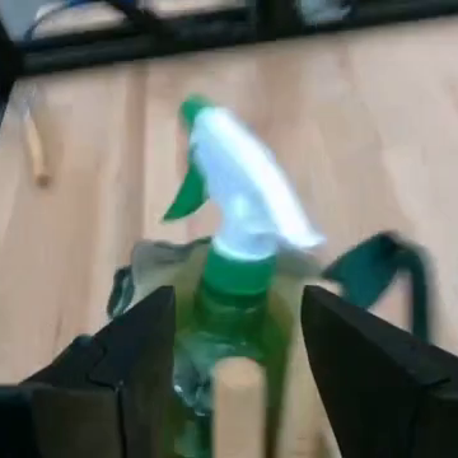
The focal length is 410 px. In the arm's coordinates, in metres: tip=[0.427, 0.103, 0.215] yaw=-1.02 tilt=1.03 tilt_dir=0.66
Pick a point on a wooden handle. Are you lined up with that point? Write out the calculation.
Wooden handle: at (232, 395)
Going straight down, the gripper lands at: (254, 380)
Error right in the image ≈ -0.009 m
Error up in the image ≈ -0.005 m
Image right, in the arm's axes = (cos(yaw), sin(yaw)) = (cos(-1.02), sin(-1.02)) = (0.523, -0.852)
Image up, in the arm's axes = (-sin(yaw), cos(yaw)) = (0.852, 0.523)
Move = error right × image right + error up × image up = -0.009 × (0.523, -0.852) + (-0.005) × (0.852, 0.523) = (-0.009, 0.005) m
New position = tip + move = (0.427, 0.103) + (-0.009, 0.005) = (0.418, 0.108) m
Length of the move = √((-0.009)² + 0.005²) = 0.010 m
Lined up (within 0.02 m)? 0.010 < 0.02, so yes
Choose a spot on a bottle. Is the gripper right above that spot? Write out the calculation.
Bottle: at (241, 218)
Going straight down, the gripper lands at: (254, 380)
Error right in the image ≈ 0.002 m
Error up in the image ≈ 0.056 m
Image right, in the arm's axes = (cos(yaw), sin(yaw)) = (cos(-1.02), sin(-1.02)) = (0.523, -0.852)
Image up, in the arm's axes = (-sin(yaw), cos(yaw)) = (0.852, 0.523)
Move = error right × image right + error up × image up = 0.002 × (0.523, -0.852) + 0.056 × (0.852, 0.523) = (0.049, 0.028) m
New position = tip + move = (0.427, 0.103) + (0.049, 0.028) = (0.476, 0.131) m
Length of the move = √(0.049² + 0.028²) = 0.056 m
Lined up (within 0.02 m)? 0.056 ≥ 0.02, so no
